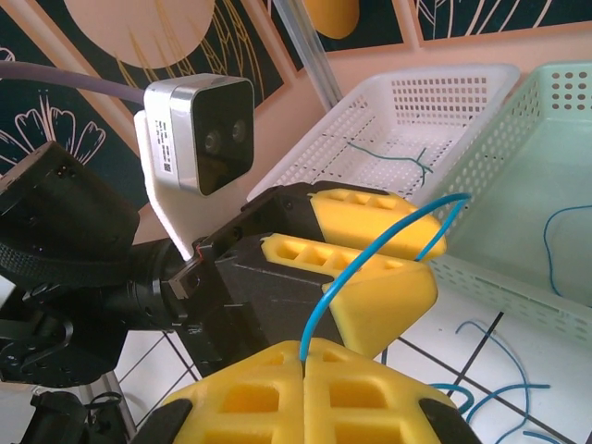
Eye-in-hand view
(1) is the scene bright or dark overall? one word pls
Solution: Bright
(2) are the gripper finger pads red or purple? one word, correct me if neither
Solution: Yellow
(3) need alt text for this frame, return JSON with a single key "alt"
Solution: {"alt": "Two yellow-fingered robot grippers holding a blue cable near two plastic baskets on a white surface"}
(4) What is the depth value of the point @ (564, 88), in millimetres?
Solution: 474 mm, roughly.
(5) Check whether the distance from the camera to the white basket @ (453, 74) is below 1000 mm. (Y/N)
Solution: Y
